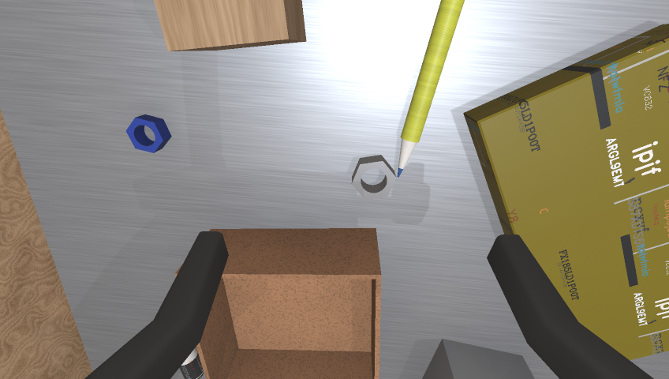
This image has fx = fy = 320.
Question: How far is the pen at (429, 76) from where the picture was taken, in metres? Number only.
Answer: 0.139

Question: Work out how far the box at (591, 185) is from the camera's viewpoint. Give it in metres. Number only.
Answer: 0.142

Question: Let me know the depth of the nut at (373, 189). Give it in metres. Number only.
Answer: 0.165

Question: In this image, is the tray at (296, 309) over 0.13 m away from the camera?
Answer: yes

